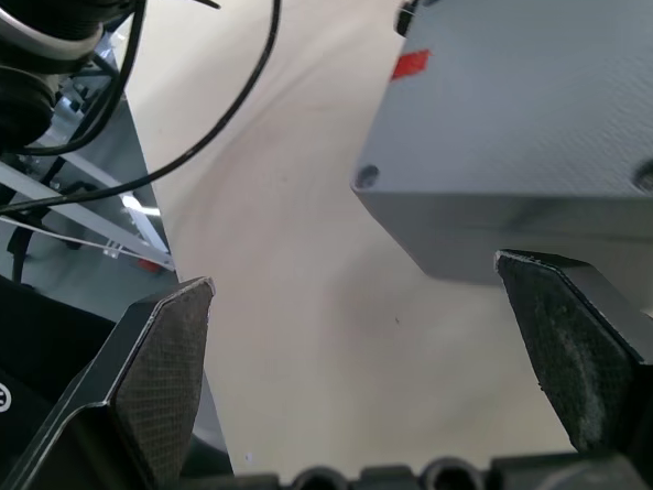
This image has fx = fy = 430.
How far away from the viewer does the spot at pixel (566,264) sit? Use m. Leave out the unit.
0.082
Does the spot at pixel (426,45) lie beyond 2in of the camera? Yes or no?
yes
